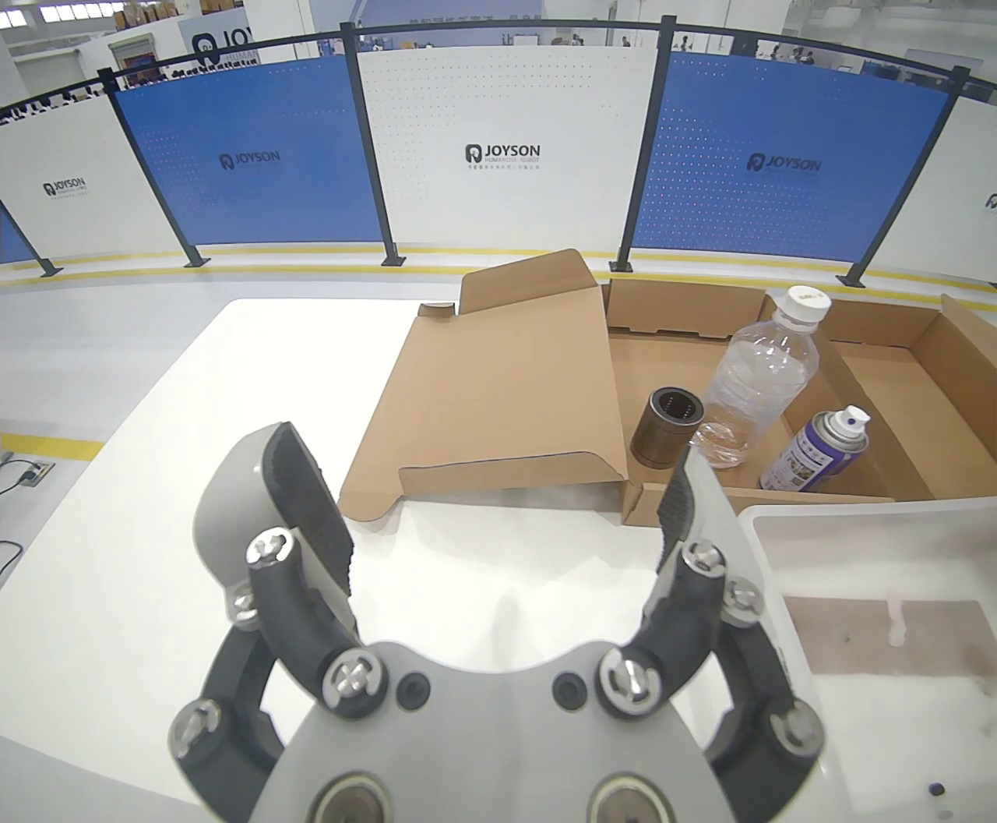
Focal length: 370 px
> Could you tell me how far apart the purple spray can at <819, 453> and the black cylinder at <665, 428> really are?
11.9 centimetres
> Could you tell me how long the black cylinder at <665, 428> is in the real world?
8.3 centimetres
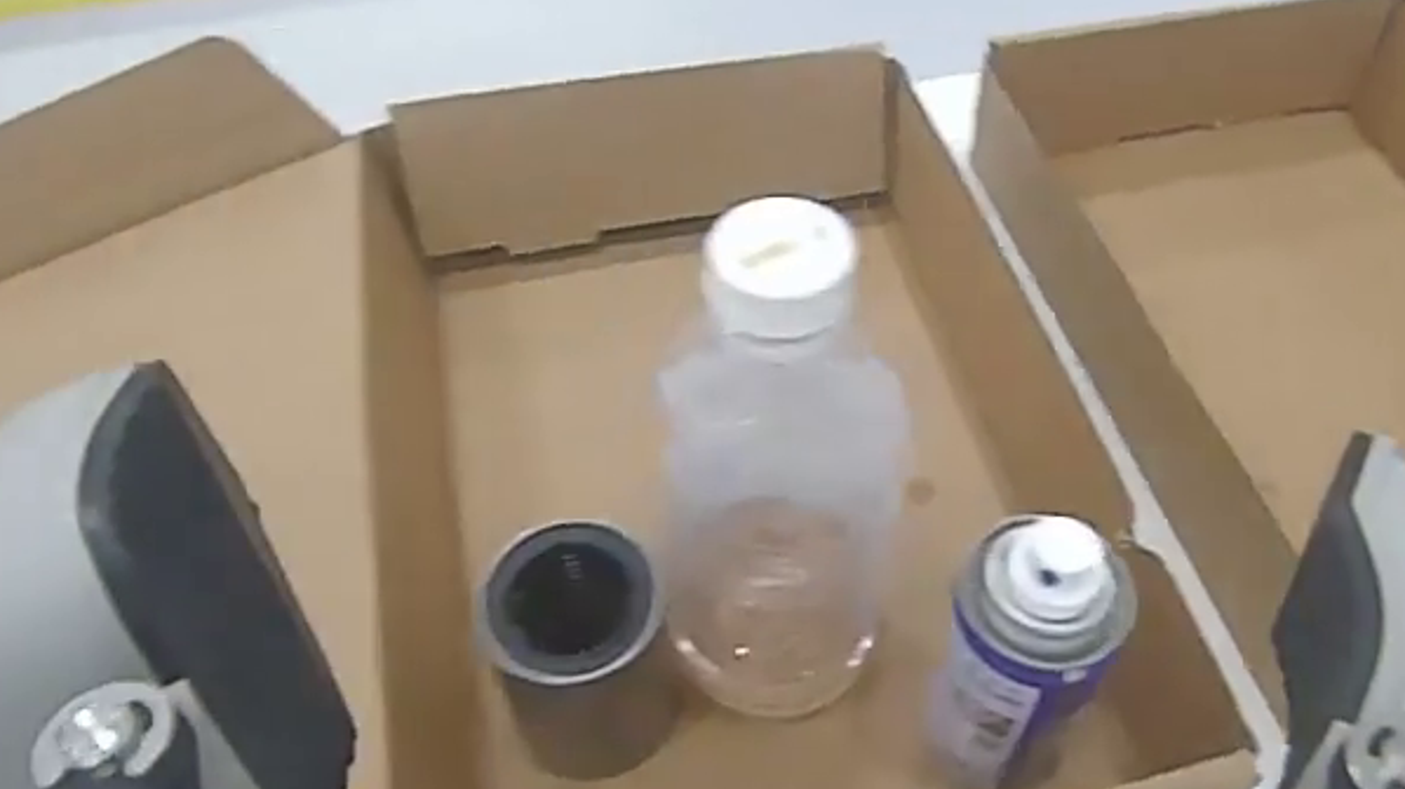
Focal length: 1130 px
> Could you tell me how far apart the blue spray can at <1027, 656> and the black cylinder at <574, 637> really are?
12.6 centimetres
